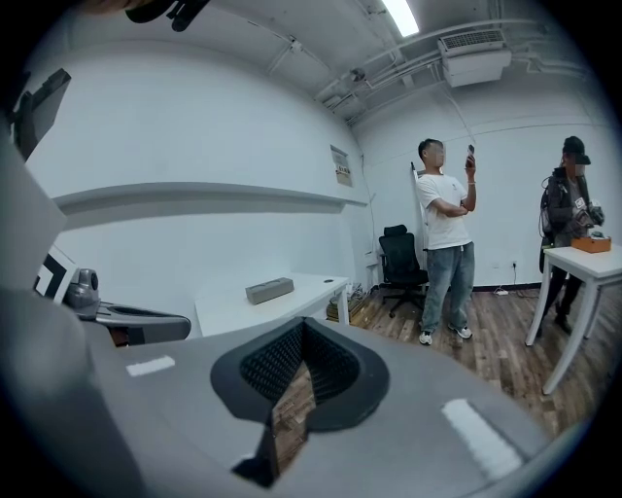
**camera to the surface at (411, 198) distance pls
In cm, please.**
about 196.6 centimetres

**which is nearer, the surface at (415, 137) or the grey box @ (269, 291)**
the grey box @ (269, 291)

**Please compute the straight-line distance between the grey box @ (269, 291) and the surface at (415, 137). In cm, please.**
about 290.5 centimetres

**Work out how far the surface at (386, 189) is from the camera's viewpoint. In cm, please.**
about 221.4 centimetres

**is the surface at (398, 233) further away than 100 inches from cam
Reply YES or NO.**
NO

